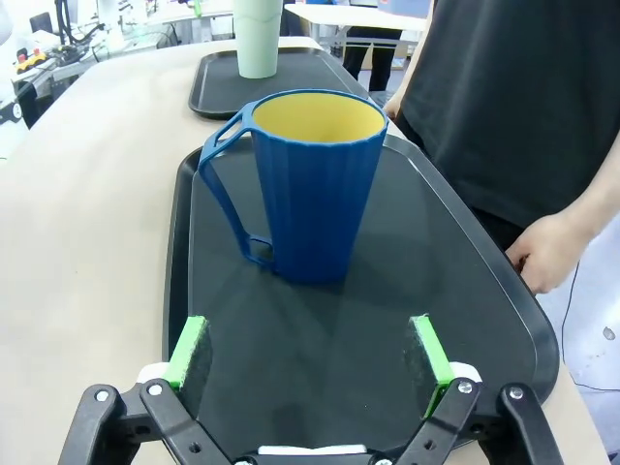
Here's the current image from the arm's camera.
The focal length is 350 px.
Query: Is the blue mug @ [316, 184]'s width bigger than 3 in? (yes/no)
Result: Yes
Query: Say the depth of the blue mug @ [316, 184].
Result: Roughly 0.183 m
